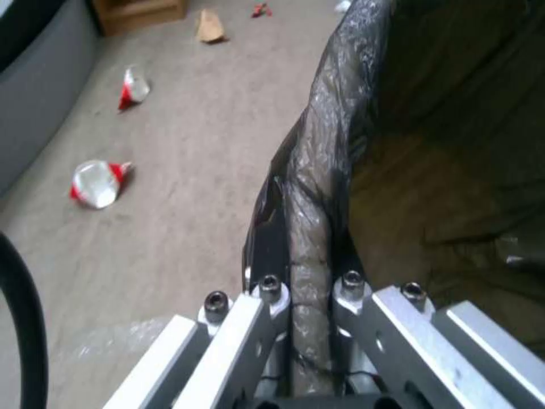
Q: So how far away from us is the spot at pixel x=17, y=195 in this picture? Report lengths in centimeters.
A: approximately 78.6 centimeters
Q: Report the depth value at the spot at pixel x=169, y=267. Report lengths in centimeters.
A: approximately 57.9 centimeters
Q: Compute the norm of the vector from the spot at pixel x=136, y=313 to the spot at pixel x=169, y=267. Report lengths in centimeters.
A: approximately 8.9 centimeters
Q: Does the camera see the spot at pixel x=120, y=328 from a shorter distance than the spot at pixel x=91, y=147?
A: yes
Q: How much is the distance from the spot at pixel x=14, y=120 to the spot at pixel x=120, y=328? Report lengths in centimeters.
A: approximately 68.3 centimeters
